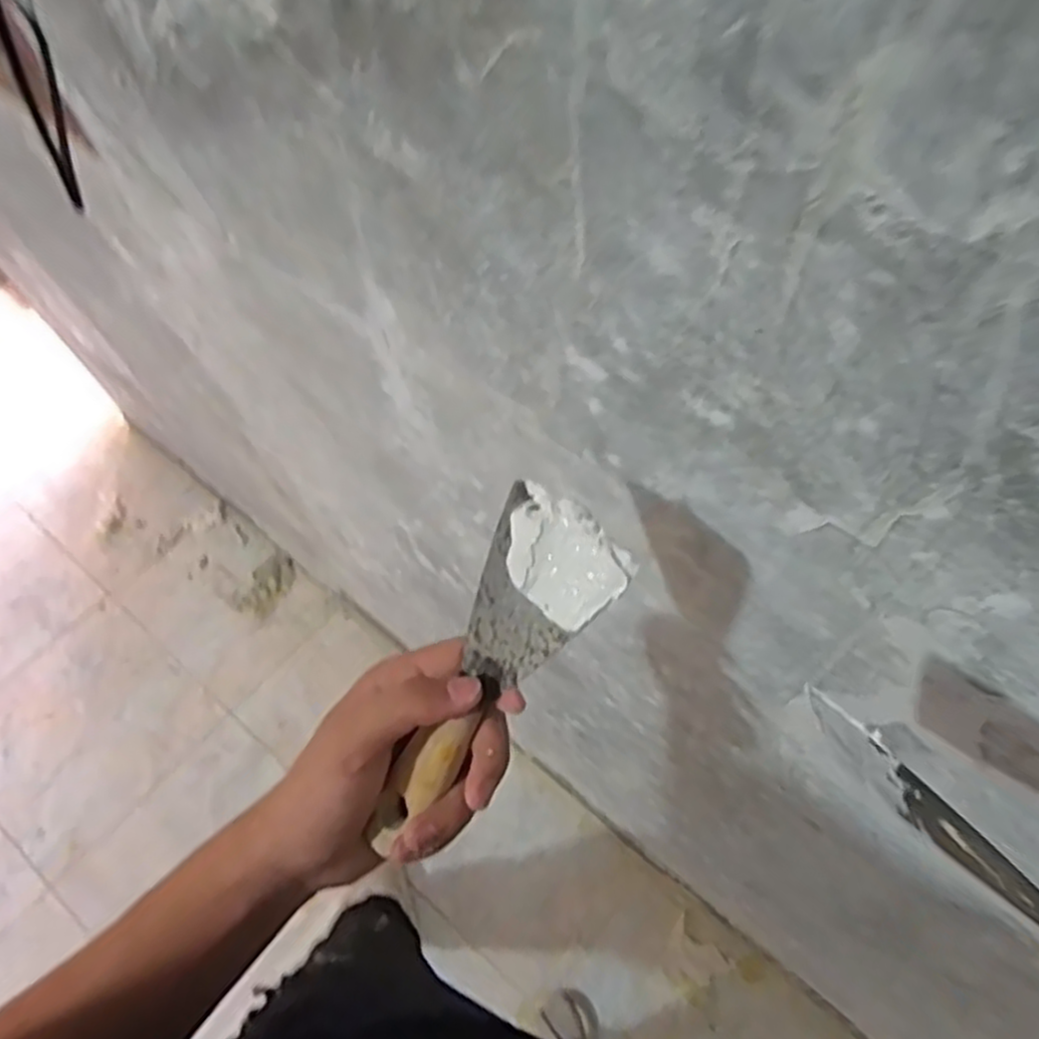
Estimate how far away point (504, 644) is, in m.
0.336
